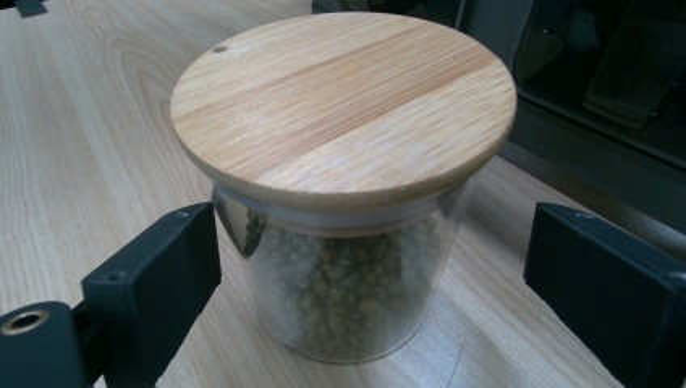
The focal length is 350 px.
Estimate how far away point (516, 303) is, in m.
0.15
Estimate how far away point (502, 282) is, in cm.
16.1
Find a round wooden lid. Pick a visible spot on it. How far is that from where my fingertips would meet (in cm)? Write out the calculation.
Where the fingertips would meet: pixel (370, 214), depth ≈ 11.2 cm
Round wooden lid: pixel (343, 109), depth ≈ 7.9 cm
Forward = object depth - fingertip depth = 7.9 - 11.2 = -3.3 cm
Right of the fingertips ≈ -0.9 cm
Down from the fingertips ≈ -2.6 cm
Straight-line distance = sqrt(forward^2 + right^2 + down^2) = sqrt((-3.3)^2 + (-0.9)^2 + (-2.6)^2) = 4.3 cm
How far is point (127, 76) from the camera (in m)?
0.27
